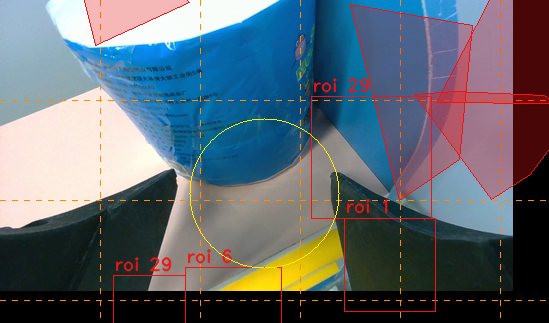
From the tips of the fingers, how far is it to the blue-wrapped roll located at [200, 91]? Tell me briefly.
Around 6.9 centimetres to the blue-wrapped roll located at [200, 91].
